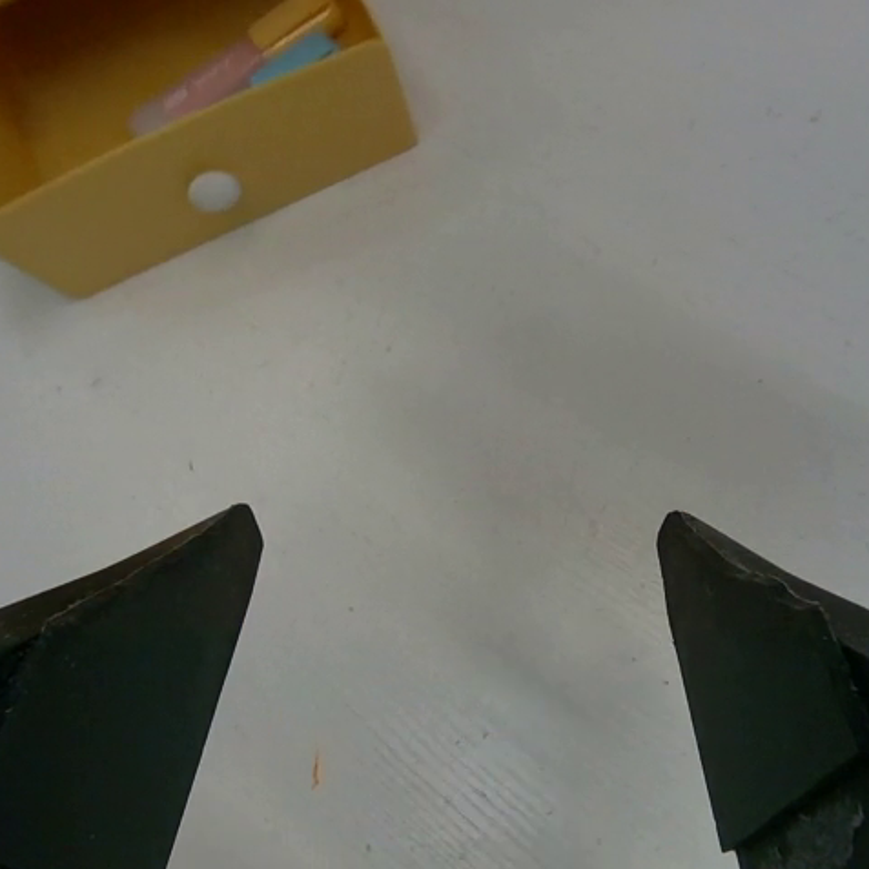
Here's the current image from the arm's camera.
What's the remaining forward stroke to the yellow drawer @ column 79, row 201? Roughly 174 millimeters.
Figure out the distance from the fingertips to the white knob @ column 214, row 192. Around 227 millimeters, I'd say.
For the yellow drawer @ column 79, row 201, what's the left/right correction for the gripper? Close to 159 millimeters to the left.
